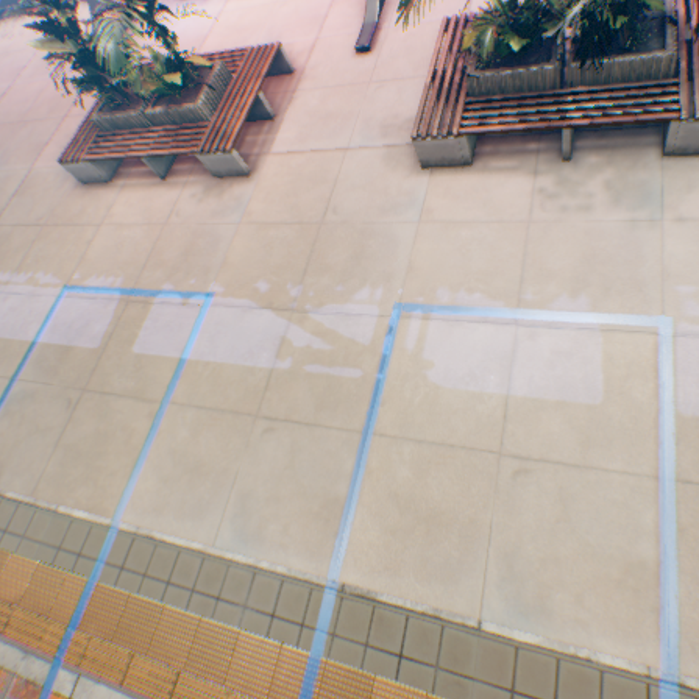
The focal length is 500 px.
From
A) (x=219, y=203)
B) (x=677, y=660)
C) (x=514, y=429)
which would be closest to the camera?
(x=677, y=660)

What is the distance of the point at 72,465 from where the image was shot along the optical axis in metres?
7.19

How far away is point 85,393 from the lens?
7689mm

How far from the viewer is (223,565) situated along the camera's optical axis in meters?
5.81

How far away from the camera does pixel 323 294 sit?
685 cm

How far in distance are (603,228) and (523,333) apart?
5.49 feet

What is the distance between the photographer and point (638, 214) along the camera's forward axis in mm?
5606

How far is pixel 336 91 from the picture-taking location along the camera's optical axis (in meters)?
8.67

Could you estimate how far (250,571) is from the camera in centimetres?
567

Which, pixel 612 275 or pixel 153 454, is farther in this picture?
pixel 153 454

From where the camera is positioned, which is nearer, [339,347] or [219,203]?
[339,347]

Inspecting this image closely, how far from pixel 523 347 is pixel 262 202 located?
4.86m

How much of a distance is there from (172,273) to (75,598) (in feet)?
14.7

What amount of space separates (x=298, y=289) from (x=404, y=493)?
3192 millimetres

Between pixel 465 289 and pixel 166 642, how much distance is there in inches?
201

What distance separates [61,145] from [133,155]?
354 cm

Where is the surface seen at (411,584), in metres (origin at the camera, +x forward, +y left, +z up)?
(4.97, -0.63, -2.26)

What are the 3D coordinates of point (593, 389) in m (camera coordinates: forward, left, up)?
(5.02, -2.56, -0.40)

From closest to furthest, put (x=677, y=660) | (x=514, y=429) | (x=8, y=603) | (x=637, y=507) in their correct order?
(x=677, y=660) → (x=637, y=507) → (x=514, y=429) → (x=8, y=603)

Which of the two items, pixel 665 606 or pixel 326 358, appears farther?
pixel 326 358

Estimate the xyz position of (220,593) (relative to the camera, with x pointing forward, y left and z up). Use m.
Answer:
(5.70, 1.34, -2.59)

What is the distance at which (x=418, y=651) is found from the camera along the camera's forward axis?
4743mm

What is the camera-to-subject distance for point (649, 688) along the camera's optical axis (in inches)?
157
